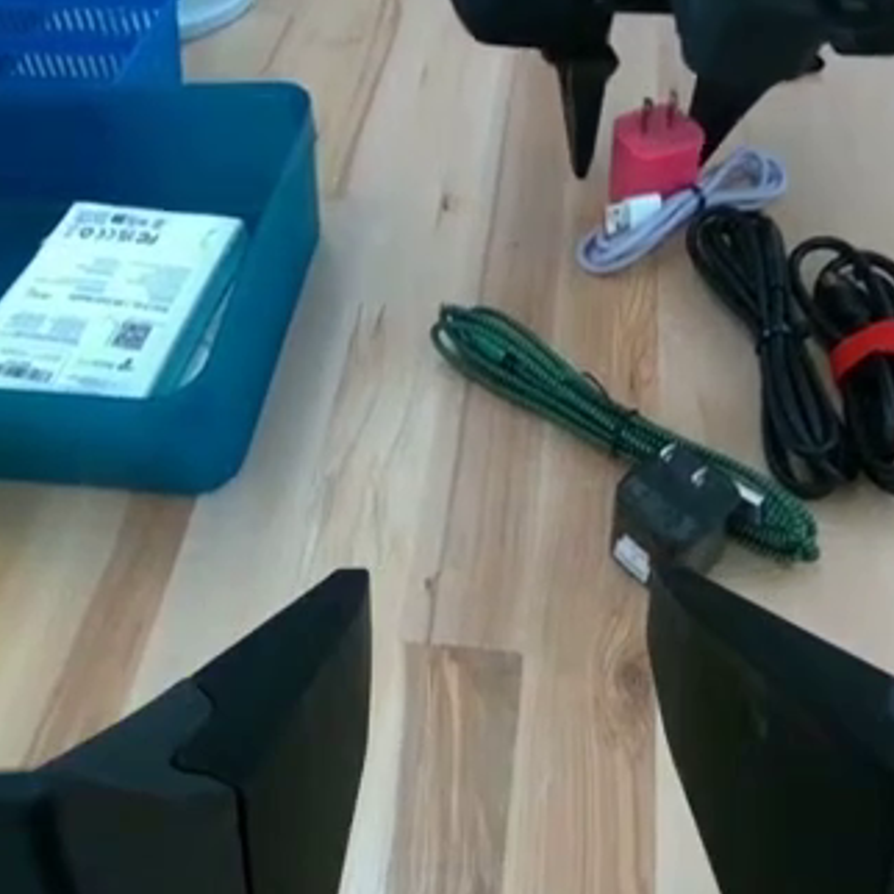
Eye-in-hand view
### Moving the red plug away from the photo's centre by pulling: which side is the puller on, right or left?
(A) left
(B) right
B

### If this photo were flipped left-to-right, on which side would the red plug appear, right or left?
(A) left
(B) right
A

